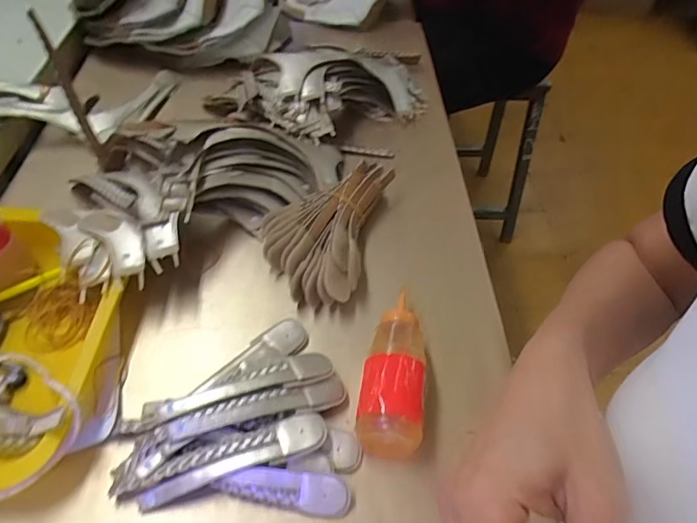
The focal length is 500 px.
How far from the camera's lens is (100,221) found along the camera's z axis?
455mm

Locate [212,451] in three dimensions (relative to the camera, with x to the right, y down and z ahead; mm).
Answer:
(-99, 139, 362)

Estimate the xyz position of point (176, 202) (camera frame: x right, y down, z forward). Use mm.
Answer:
(-160, -54, 460)

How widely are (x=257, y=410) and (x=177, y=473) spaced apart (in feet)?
0.226

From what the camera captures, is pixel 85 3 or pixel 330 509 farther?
pixel 85 3

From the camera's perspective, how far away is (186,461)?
1.170 ft

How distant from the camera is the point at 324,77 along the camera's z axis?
60.6cm

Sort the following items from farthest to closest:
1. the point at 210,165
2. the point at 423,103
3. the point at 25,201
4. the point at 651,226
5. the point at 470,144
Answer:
the point at 470,144 → the point at 423,103 → the point at 25,201 → the point at 210,165 → the point at 651,226

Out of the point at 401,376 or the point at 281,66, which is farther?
the point at 281,66

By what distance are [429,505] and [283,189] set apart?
1.106 ft

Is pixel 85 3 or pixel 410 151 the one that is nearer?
pixel 410 151

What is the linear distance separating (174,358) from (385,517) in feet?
0.791

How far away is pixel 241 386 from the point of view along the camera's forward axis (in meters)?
0.383

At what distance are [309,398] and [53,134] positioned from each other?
1.548 feet

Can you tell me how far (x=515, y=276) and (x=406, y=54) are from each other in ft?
2.672

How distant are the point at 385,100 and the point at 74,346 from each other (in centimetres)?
47.5

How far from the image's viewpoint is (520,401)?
228 mm

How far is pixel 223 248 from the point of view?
0.512 m

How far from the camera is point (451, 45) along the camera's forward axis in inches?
33.23

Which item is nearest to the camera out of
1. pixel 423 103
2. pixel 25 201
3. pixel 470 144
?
pixel 25 201

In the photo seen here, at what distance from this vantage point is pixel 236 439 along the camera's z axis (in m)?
0.370

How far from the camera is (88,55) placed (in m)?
0.729

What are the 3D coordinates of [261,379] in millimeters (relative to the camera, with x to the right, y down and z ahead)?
(-68, 93, 391)
